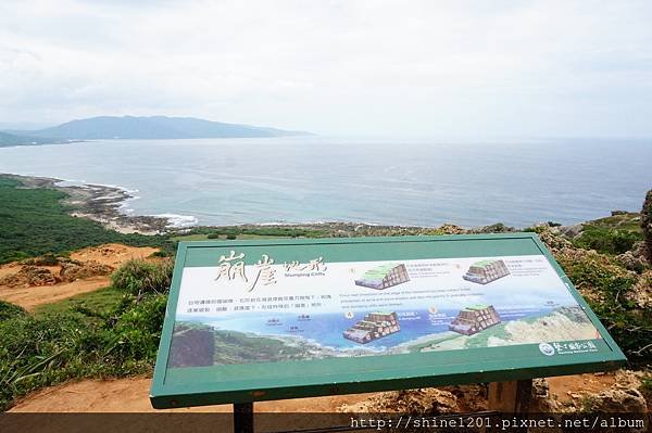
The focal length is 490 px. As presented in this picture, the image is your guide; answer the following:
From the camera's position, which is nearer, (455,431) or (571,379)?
(455,431)

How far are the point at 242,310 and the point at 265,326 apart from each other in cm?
17

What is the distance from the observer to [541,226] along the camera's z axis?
10.6 meters

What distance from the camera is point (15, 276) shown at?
46.2ft

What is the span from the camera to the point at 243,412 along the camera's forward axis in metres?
2.70

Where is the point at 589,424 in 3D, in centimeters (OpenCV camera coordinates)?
(204, 161, 382)

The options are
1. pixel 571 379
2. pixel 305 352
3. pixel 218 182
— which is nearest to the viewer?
pixel 305 352

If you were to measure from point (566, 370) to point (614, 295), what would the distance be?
428 cm

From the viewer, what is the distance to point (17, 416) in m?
4.43

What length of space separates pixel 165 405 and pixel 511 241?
2.38m

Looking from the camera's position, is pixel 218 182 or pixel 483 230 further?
pixel 218 182

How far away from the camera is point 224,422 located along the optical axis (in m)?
4.12

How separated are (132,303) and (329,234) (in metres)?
14.9

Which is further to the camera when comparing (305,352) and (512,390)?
(512,390)

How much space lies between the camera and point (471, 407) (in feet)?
13.6

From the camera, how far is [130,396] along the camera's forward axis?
474 cm

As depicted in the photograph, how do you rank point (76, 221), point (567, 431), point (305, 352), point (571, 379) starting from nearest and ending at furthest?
point (305, 352) → point (567, 431) → point (571, 379) → point (76, 221)

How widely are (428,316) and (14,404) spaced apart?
425cm

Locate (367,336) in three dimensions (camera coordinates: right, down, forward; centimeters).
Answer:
(22, 64, 261)

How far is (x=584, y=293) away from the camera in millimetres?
6309

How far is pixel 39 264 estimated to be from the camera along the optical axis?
16.0 meters

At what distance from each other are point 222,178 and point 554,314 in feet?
206

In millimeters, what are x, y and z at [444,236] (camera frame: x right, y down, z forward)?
(809, 133, 3361)
